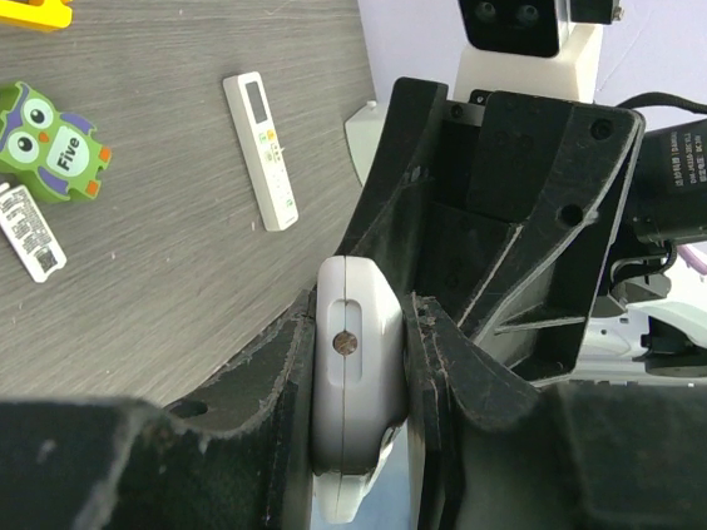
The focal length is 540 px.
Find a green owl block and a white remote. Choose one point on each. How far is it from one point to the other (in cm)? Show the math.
Green owl block: at (39, 147), depth ≈ 31.1 cm
White remote: at (246, 94), depth ≈ 48.9 cm
Offset across the image ≈ 10.7 cm
Depth offset = 48.9 - 31.1 = 17.8 cm
Straight-line distance = √(offset across the image² + depth offset²) = √(10.7² + 17.8²) = 20.8 cm
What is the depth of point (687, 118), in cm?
69.1
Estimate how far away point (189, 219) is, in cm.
44.2
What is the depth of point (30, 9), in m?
0.312
